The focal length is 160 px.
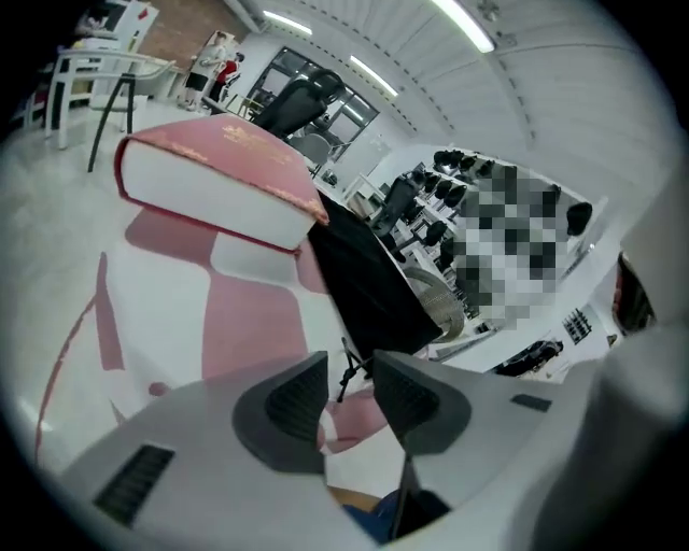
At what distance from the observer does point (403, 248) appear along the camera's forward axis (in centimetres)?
151.4

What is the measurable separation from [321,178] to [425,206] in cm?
322.5

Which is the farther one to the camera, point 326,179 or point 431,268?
point 326,179

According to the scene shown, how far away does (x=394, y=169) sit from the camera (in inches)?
170.76

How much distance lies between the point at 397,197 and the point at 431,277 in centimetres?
83.7

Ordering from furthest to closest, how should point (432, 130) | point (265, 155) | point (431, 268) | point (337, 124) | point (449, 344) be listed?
point (337, 124) → point (432, 130) → point (431, 268) → point (449, 344) → point (265, 155)

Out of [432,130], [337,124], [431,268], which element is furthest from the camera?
[337,124]

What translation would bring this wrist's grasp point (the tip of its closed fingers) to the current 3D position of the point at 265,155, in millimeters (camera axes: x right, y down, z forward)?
(-105, -192, 45)

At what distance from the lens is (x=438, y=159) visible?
5.573 ft

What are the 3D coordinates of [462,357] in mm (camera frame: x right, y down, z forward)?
(979, 729, 1130)

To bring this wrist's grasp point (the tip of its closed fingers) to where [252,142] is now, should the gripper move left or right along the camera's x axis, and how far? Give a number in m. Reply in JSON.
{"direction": "left", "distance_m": 0.130}

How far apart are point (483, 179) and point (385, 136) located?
150.70 inches

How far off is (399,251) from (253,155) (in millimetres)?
1669

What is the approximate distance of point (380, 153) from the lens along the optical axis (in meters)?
4.031

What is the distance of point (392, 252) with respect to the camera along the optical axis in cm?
156.4

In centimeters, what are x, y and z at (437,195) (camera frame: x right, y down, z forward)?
(97.2, -84.4, 153.7)

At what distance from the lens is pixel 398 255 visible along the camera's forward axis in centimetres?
167.6

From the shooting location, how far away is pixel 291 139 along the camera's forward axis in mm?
1444

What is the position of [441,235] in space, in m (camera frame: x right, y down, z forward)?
(0.823, -0.332, 1.291)

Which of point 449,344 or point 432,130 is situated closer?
point 449,344

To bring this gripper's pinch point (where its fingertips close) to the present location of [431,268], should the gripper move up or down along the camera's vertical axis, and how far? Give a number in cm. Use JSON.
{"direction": "up", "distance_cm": 9.3}

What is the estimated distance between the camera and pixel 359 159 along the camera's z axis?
4.119m

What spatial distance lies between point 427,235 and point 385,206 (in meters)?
0.534

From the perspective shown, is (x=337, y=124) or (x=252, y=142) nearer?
(x=252, y=142)

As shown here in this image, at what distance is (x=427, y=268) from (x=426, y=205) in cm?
81.1

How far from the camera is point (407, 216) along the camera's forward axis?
1.722 meters

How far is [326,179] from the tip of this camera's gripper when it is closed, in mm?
4543
